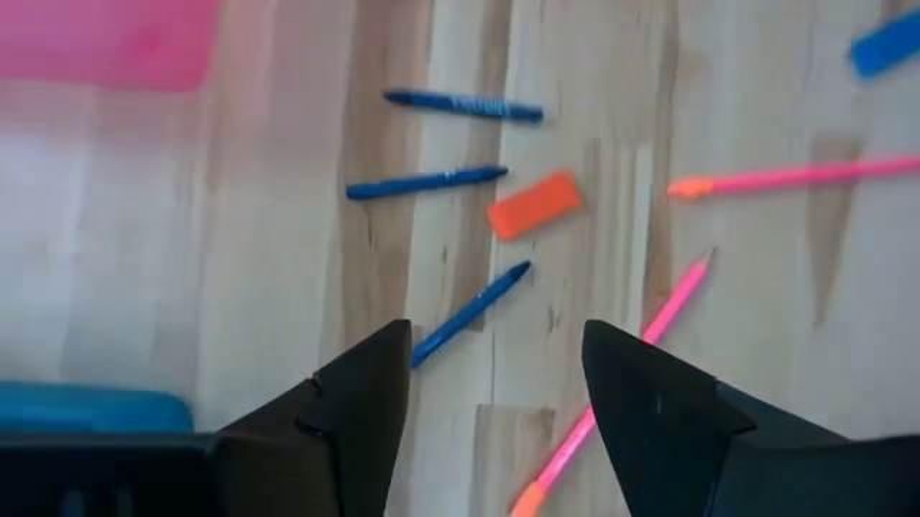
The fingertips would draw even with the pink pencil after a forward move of 141 millimeters.
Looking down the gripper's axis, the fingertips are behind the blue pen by 135 millimeters.
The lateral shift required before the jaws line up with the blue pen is 6 millimeters left.
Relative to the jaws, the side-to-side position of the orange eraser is 29 millimeters right.
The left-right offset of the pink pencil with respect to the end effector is 107 millimeters right.
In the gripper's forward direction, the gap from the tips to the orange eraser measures 159 millimeters.
